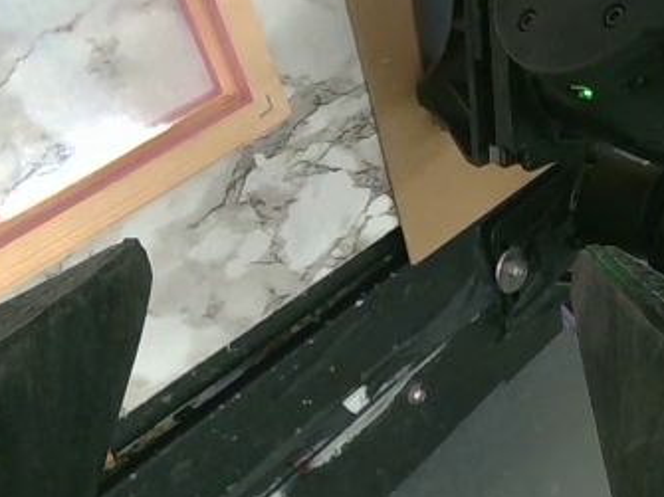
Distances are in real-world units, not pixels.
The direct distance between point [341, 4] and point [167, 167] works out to 12.3 cm.
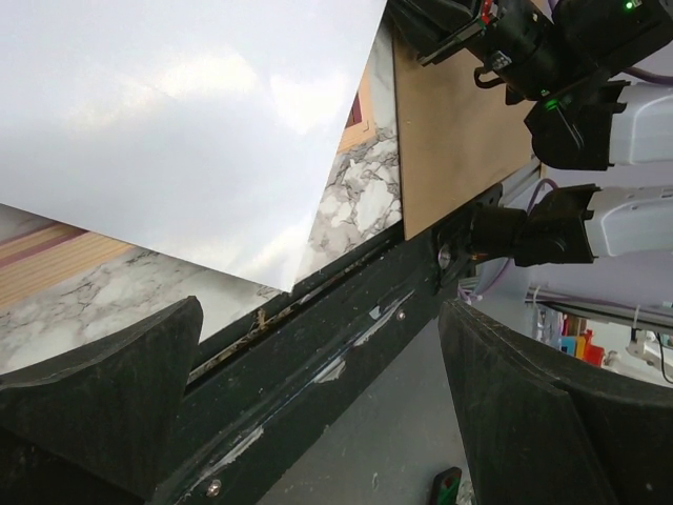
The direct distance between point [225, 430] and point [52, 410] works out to 23.9 cm.
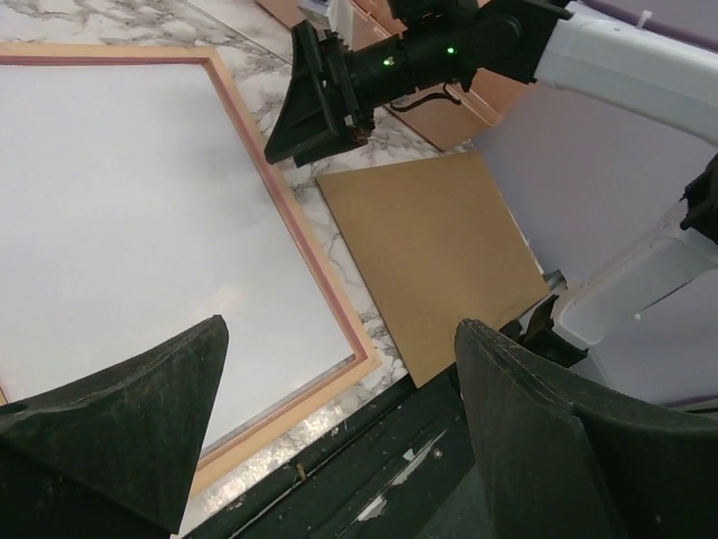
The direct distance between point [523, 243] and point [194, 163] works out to 59.7 cm.
